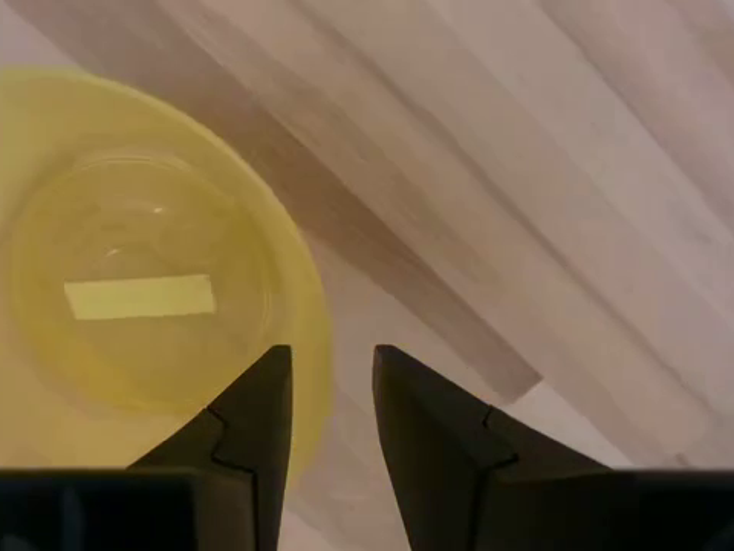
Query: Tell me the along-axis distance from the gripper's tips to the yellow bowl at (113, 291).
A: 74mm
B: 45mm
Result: B: 45mm
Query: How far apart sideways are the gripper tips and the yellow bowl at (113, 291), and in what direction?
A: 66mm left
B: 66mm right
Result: A: 66mm left
